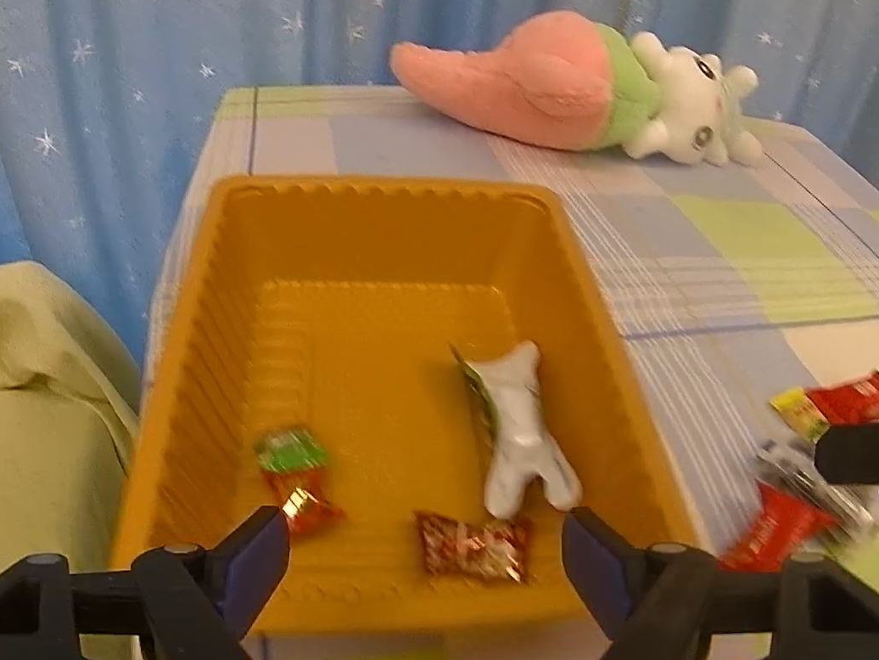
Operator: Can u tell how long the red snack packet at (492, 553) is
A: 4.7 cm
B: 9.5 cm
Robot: A
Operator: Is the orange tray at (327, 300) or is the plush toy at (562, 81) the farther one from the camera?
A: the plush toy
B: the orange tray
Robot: A
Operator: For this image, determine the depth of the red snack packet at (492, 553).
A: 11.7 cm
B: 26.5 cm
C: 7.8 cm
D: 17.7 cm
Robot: B
